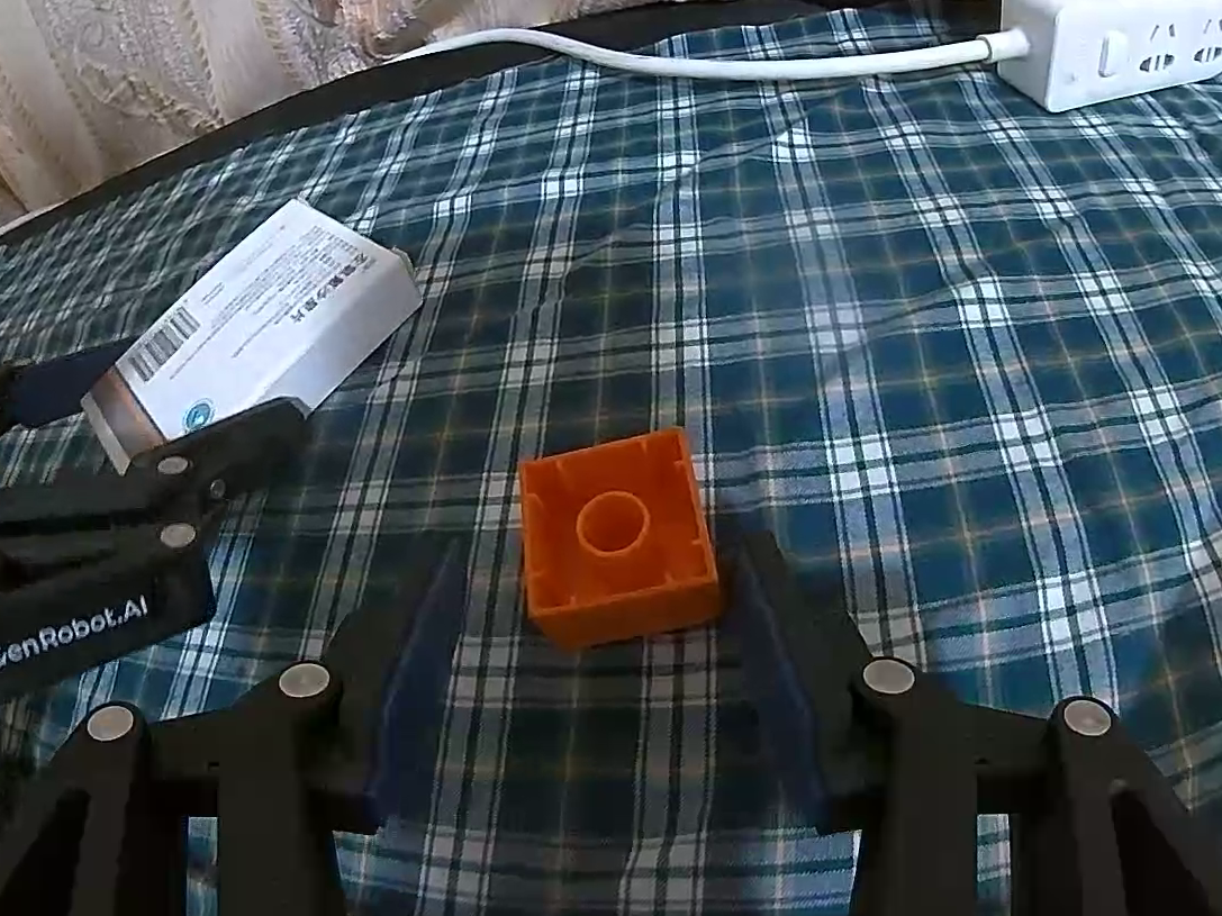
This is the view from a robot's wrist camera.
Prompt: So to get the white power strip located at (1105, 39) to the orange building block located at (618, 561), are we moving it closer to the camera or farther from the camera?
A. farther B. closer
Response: B

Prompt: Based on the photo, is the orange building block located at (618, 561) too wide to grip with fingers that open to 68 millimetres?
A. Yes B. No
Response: B

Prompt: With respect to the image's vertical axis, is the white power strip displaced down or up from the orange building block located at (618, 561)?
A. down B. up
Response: B

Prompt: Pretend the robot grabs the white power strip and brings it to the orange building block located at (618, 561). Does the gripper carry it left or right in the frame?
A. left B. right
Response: A

